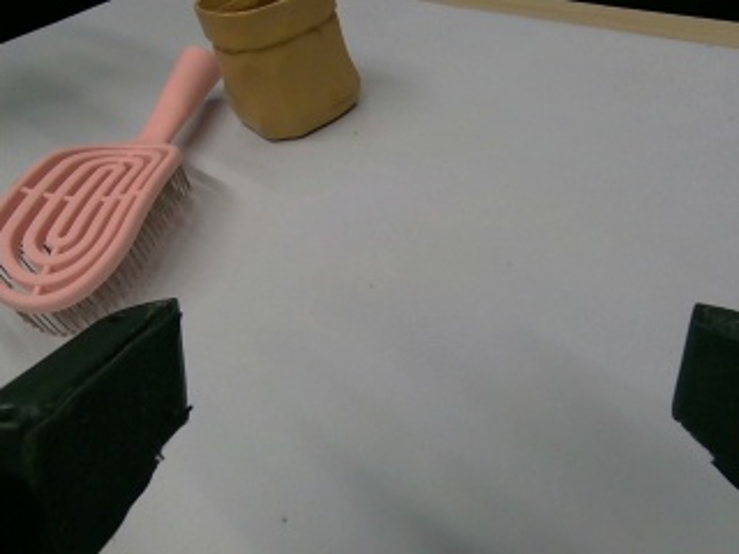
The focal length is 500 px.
What's the depth of the point at (162, 132) in this frame, in millimeters? Tell me briefly.
Answer:
298 millimetres, roughly.
From where the camera sits, does the point at (42, 271) lie nearer than the point at (714, 342)? Return a boolean.
Answer:
false
How far is it from the point at (714, 342) over to the point at (710, 425), in millimeters? Tell me briefly.
Answer:
approx 15 millimetres
How far is the point at (710, 425) from me, looking through this camera, in millimeters? Tell me briefly.
Answer:
78 millimetres from the camera.
Taking 300 millimetres as the threshold, is the point at (539, 460) beyond it from the camera? Return a boolean.
Answer:
false
distance from camera to the point at (578, 199), in millimeters? Answer in a sentence.
Answer:
Its depth is about 236 millimetres.
